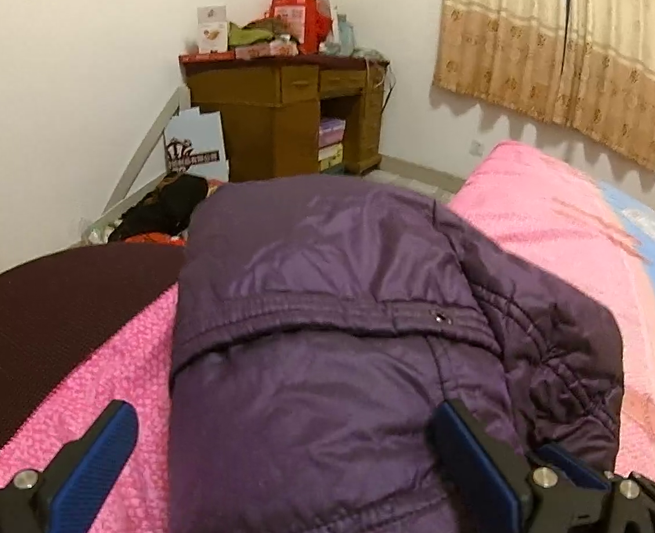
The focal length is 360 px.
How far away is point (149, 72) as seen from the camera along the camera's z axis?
117.6 centimetres

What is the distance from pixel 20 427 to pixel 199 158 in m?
1.443

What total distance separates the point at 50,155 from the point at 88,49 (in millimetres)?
435

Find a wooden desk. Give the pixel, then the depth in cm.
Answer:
(286, 110), 128.7 cm

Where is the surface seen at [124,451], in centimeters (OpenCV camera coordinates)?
(-6.0, 5.5, 8.1)

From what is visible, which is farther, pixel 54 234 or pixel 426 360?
pixel 54 234

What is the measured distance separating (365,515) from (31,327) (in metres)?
0.263

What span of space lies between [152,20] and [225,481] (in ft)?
5.313

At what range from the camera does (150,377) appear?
173 mm

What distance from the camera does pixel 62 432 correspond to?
0.459ft

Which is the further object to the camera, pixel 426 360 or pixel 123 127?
pixel 123 127

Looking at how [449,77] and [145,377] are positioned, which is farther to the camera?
[449,77]

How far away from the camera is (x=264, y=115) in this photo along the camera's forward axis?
128.1cm

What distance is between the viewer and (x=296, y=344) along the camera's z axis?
11.6 centimetres

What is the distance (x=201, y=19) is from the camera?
3.801ft

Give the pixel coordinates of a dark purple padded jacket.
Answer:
[326,347]

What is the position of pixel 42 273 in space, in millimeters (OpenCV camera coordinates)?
(-260, 0, 246)

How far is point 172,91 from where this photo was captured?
1.317 metres

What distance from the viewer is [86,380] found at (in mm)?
169
